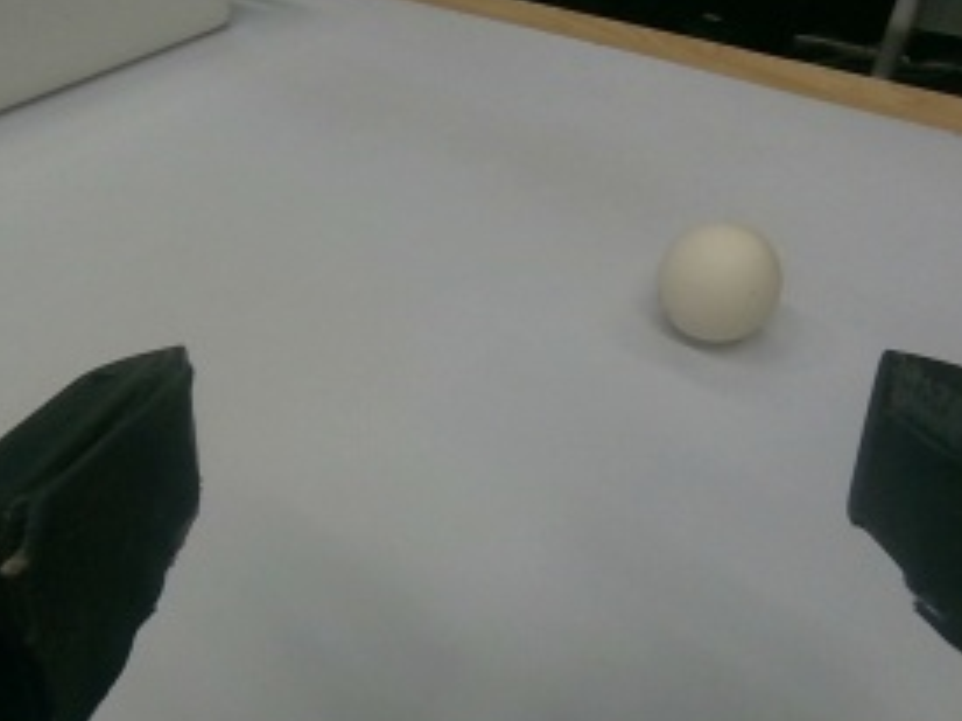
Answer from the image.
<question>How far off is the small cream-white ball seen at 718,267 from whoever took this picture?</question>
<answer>24.3 cm</answer>
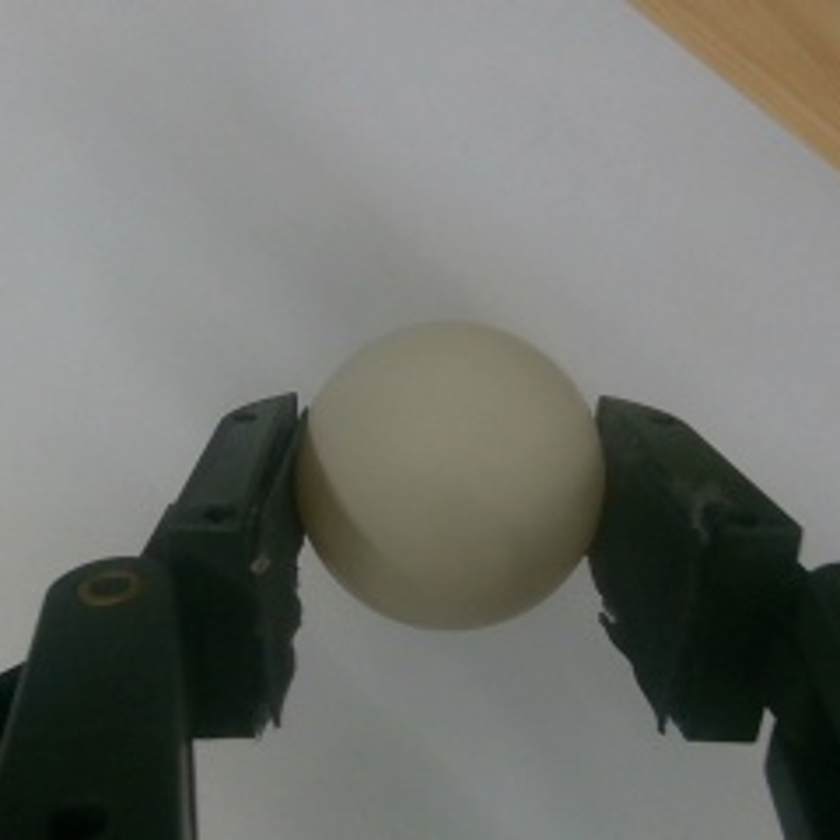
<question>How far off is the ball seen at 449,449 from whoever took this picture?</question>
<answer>8.9 cm</answer>
